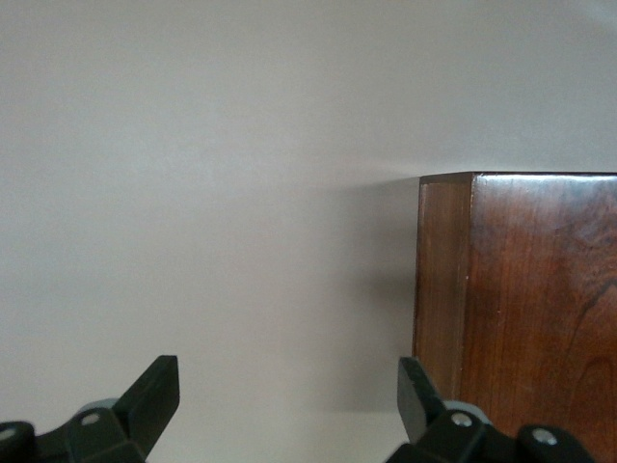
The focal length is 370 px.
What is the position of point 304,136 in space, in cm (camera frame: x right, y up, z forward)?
(-1.2, 15.7, 59.3)

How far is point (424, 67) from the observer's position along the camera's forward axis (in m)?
0.58

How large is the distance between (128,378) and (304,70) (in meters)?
0.60

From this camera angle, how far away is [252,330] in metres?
0.64

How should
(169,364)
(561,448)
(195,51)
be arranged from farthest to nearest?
(195,51) → (169,364) → (561,448)

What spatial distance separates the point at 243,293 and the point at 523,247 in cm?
42.1

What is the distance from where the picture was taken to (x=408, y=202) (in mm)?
603

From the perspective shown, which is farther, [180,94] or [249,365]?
[249,365]

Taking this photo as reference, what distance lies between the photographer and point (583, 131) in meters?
0.58

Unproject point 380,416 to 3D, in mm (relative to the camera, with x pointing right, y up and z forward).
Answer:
(120, -316, 650)

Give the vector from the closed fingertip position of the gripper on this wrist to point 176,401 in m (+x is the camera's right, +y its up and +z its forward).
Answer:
(-0.046, -0.007, -0.008)

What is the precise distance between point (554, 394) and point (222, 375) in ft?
1.61

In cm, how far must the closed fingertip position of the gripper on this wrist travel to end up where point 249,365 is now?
51.5

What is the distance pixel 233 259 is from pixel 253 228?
6.3 centimetres

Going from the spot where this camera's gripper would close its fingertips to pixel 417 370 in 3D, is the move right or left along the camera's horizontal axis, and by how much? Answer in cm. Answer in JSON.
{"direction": "right", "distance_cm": 4.9}

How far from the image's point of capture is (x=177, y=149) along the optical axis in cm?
60.0

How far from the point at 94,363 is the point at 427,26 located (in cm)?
78.3

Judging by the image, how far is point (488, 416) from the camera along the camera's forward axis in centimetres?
42.3

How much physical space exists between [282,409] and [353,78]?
56.6 cm

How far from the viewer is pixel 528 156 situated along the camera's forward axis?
1.938 feet

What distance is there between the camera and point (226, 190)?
60.7 centimetres

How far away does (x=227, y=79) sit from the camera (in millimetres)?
585

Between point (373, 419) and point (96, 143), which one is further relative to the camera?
point (373, 419)

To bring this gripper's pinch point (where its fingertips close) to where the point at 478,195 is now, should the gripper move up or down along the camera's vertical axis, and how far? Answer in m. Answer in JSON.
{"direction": "up", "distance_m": 0.105}

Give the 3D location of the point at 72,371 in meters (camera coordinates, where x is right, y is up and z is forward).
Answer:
(-0.421, -0.240, 0.652)

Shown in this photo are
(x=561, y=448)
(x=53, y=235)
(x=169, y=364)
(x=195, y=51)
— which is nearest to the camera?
(x=561, y=448)

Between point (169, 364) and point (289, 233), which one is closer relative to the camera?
point (169, 364)
